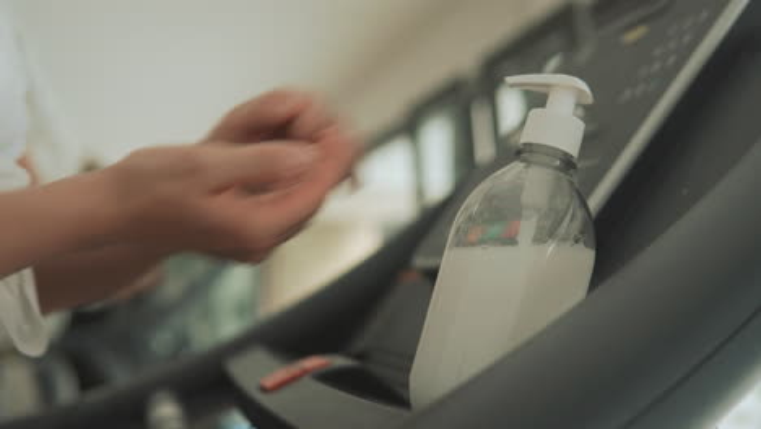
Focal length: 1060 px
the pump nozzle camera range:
55.3cm.
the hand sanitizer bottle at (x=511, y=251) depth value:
53.0cm.
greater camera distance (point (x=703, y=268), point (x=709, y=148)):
Point (x=709, y=148).
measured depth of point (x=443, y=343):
54.6cm.
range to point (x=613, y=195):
62.6cm.
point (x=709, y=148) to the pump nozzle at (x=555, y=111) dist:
12.0cm.
